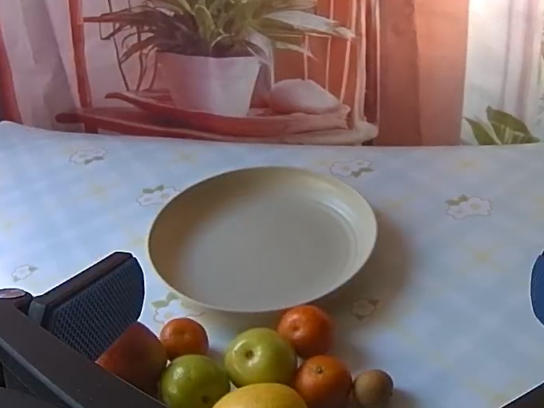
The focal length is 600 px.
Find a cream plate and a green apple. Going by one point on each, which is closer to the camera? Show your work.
Cream plate: at (259, 236), depth ≈ 52.2 cm
Green apple: at (259, 356), depth ≈ 36.1 cm
Comparison: 36.1 < 52.2
Closer to the camera: green apple
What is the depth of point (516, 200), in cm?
56.3
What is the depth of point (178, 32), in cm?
73.5
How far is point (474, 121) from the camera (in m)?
0.768
